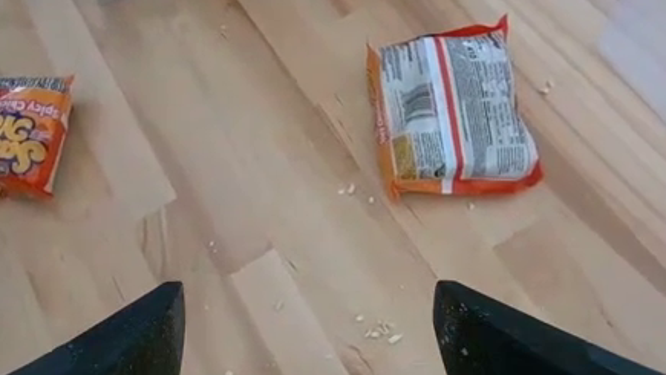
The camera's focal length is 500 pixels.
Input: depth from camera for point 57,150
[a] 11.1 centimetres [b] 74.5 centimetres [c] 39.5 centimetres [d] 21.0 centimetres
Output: [c]
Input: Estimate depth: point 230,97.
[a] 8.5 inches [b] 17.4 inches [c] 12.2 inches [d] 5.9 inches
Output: [b]
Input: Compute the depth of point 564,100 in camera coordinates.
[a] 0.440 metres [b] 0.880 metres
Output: [a]
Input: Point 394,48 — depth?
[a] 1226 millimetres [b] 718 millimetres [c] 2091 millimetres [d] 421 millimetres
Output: [d]
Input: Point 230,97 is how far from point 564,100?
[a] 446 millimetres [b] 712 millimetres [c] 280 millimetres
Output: [c]
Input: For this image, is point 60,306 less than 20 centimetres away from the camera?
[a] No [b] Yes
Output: [a]
